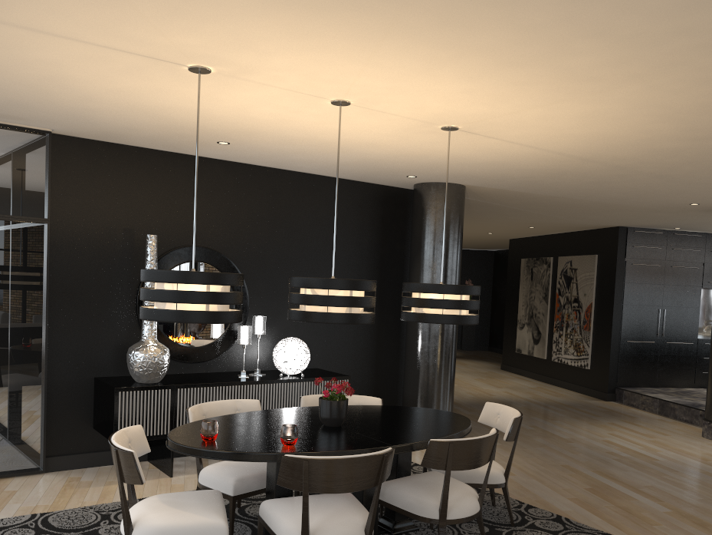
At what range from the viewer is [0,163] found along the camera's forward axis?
524 cm

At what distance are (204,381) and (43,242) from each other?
170 centimetres

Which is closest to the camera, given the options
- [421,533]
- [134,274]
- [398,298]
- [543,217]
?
[421,533]

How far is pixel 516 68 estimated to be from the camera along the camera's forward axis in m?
3.41

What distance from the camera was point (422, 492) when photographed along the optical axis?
3.93 m

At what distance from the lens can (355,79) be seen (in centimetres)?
370

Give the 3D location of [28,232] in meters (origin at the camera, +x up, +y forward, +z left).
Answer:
(0.27, 5.35, 2.58)

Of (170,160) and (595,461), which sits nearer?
(170,160)

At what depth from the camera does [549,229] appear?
11.6 meters

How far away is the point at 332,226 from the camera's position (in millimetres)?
7042

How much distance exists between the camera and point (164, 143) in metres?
5.72

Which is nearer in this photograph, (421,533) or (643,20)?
(643,20)

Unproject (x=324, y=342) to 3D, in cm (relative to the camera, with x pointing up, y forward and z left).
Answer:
(-78, 699, 33)

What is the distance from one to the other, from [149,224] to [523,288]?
9093 mm

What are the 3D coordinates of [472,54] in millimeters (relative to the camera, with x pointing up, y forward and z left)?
(981, 3246, -541)

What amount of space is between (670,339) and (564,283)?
6.53 feet

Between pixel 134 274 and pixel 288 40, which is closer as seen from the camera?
pixel 288 40

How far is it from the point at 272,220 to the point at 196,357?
4.95 ft

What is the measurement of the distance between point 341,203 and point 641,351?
619 centimetres

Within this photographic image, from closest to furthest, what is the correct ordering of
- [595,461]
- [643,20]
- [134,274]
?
[643,20]
[134,274]
[595,461]

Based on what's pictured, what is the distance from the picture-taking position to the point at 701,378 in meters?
10.9

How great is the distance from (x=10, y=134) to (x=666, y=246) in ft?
30.7

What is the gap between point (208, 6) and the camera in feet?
9.26
